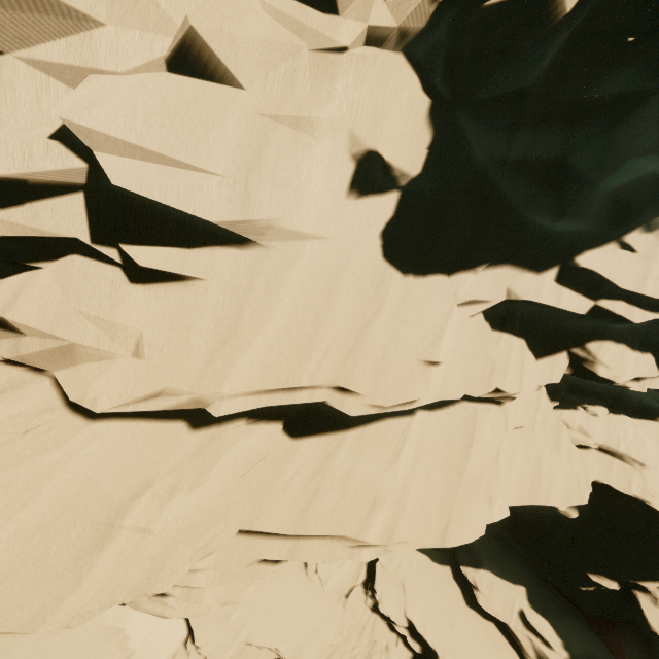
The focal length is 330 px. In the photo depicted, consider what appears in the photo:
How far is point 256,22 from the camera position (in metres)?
4.48

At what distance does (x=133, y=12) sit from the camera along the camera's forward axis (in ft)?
12.8

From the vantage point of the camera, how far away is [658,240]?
9484 mm

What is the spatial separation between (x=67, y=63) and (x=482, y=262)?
8.36 metres

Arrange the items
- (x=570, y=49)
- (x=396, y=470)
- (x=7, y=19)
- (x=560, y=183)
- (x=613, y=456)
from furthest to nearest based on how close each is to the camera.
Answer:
1. (x=613, y=456)
2. (x=396, y=470)
3. (x=560, y=183)
4. (x=570, y=49)
5. (x=7, y=19)

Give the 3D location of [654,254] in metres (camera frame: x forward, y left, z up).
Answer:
(9.39, -9.26, 2.13)

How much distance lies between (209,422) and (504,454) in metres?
8.22

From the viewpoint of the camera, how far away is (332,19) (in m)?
4.94

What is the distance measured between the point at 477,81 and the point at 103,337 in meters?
7.80

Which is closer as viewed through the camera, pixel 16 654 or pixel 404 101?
pixel 404 101

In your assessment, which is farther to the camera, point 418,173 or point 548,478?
point 548,478

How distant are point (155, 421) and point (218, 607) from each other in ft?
25.0

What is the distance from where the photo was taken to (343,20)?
497 centimetres

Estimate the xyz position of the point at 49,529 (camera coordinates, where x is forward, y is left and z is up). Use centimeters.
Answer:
(474, 402, -288)

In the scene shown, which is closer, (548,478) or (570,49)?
(570,49)

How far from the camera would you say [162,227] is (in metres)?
5.01

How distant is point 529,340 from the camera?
34.6 ft

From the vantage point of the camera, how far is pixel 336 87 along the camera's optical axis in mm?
5297

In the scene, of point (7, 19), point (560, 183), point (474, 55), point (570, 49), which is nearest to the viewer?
point (7, 19)

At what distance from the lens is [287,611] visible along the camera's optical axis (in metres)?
15.4

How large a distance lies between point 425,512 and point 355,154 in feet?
24.9

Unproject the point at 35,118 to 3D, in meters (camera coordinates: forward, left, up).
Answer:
(3.94, 3.51, 2.52)

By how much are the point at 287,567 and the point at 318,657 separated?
722 centimetres
